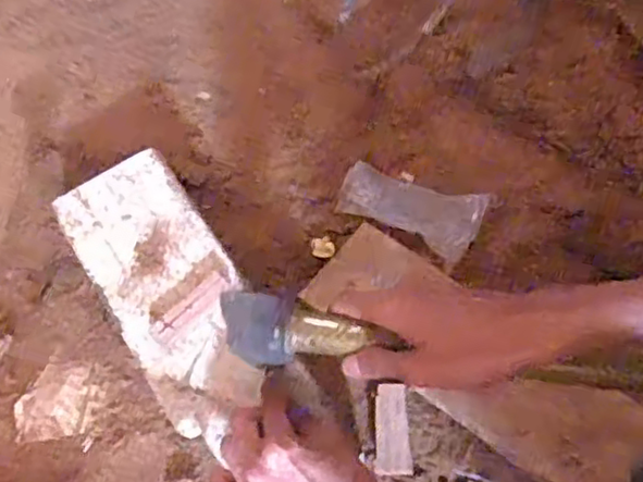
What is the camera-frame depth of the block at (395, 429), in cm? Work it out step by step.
Edge pixels: (387, 383), (394, 476)
Actual size across the view ~ 7.9 cm
Size in the image = sqrt((394 - 387)**2 + (476 - 383)**2) = 93 px
Focal length ~ 740 px
Depth = focal length * actual size / size in the image = 740 * 7.9 / 93 = 62.9 cm
